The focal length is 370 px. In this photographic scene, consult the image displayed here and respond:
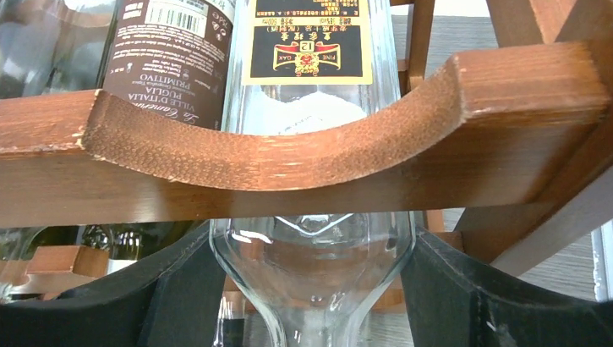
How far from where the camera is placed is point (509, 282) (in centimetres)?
8.0

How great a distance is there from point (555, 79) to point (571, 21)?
0.58 inches

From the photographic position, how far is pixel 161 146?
83 millimetres

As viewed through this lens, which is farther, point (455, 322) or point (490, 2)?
point (490, 2)

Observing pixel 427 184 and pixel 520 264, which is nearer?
pixel 427 184

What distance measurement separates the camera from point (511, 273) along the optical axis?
0.125 m

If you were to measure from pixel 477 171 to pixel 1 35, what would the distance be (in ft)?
0.939

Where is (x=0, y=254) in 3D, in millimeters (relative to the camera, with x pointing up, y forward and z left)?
(-44, 203, 167)

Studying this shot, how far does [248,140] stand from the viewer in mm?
91

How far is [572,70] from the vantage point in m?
0.060

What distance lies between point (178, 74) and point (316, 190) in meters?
0.128

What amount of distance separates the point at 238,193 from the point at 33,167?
4.3 centimetres

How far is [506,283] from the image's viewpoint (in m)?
0.079

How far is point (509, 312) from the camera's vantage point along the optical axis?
60mm

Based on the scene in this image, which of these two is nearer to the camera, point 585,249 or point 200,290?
point 200,290

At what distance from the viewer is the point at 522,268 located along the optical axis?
0.390ft

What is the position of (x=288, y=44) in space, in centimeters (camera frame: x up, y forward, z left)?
(4.5, 13.0, 0.6)
